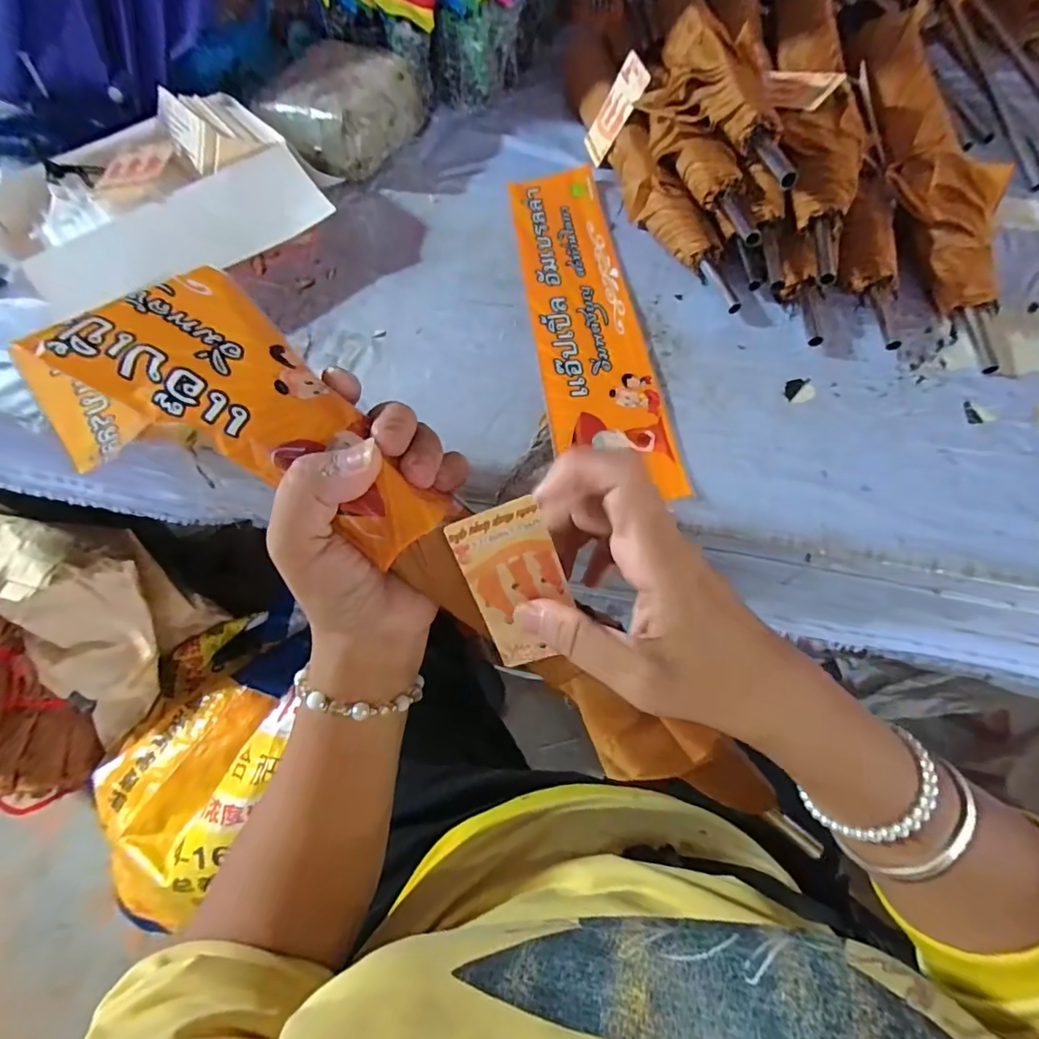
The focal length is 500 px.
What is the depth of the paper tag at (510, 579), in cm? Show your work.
Edge pixels: (486, 509), (552, 657)
Actual size ≈ 7.0 cm
Apparent size = √((552 − 486)² + (657 − 509)²) = 162 px
Depth = focal length × actual size / apparent size = 500 × 7.0 / 162 = 21.6 cm
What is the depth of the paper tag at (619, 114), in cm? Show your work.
Edge pixels: (642, 62), (590, 160)
Actual size ≈ 9.7 cm
Apparent size = √((642 − 590)² + (160 − 62)²) = 111 px
Depth = focal length × actual size / apparent size = 500 × 9.7 / 111 = 43.7 cm
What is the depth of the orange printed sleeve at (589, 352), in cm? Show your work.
Edge pixels: (566, 169), (667, 499)
Actual size ≈ 25.8 cm
Apparent size = √((667 − 566)² + (499 − 169)²) = 345 px
Depth = focal length × actual size / apparent size = 500 × 25.8 / 345 = 37.4 cm
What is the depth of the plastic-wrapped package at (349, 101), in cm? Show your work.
Edge pixels: (301, 157), (402, 57)
Actual size ≈ 13.2 cm
Apparent size = √((402 − 301)² + (157 − 57)²) = 142 px
Depth = focal length × actual size / apparent size = 500 × 13.2 / 142 = 46.5 cm
